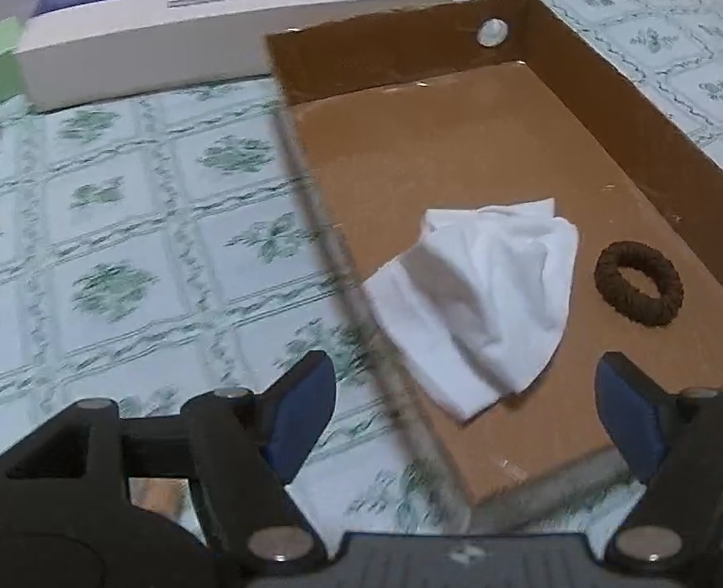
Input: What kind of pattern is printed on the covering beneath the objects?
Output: Green foliage motifs within a grid
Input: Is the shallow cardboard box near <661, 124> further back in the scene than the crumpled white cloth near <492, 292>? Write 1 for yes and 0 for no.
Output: 1
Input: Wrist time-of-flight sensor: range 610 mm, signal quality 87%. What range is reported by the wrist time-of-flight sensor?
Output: 610 mm
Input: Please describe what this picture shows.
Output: A black gripper with blue finger pads is positioned near a shallow brown cardboard box holding a white cloth and a dark brown ring-shaped object, all on a patterned covering.
